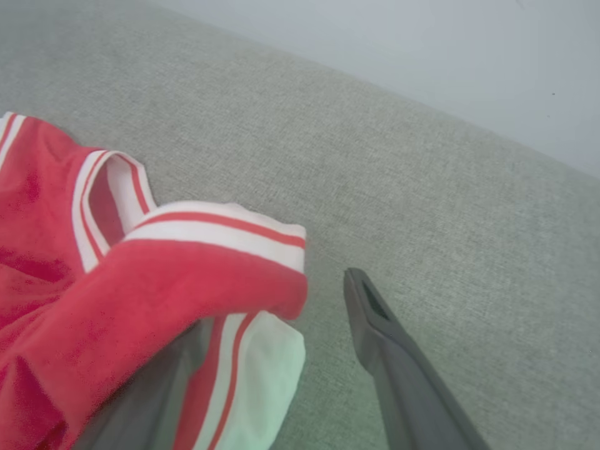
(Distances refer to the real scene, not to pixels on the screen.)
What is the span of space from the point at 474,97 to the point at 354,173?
0.253m

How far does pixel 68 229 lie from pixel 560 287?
0.278 meters

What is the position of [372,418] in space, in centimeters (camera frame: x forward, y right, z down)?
(14.3, 3.3, 8.9)

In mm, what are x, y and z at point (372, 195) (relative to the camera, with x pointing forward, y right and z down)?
(201, 46, -19)

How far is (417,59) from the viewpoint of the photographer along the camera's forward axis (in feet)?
1.149

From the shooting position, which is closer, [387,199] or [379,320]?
[379,320]

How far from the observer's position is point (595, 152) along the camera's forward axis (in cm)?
37.0

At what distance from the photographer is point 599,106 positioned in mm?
329

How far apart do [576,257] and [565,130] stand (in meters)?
0.236

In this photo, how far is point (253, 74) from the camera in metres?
0.245

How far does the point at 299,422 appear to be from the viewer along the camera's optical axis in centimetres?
13.9

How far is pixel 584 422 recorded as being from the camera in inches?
6.16

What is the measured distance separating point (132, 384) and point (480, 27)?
395 millimetres

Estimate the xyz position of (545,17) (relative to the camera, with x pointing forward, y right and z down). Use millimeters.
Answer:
(280, 221, -187)

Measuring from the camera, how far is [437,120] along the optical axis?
0.810ft

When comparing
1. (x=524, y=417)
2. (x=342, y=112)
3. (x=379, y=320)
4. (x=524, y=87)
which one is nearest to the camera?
(x=379, y=320)

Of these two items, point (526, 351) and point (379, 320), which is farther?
point (526, 351)

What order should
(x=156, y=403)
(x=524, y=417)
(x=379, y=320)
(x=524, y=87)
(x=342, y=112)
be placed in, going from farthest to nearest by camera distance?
(x=524, y=87)
(x=342, y=112)
(x=524, y=417)
(x=379, y=320)
(x=156, y=403)

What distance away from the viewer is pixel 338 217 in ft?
0.620

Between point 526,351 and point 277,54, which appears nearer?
point 526,351

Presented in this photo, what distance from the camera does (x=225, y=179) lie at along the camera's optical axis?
0.624ft

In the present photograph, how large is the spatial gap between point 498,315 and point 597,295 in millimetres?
74

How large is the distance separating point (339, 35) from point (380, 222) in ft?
0.902
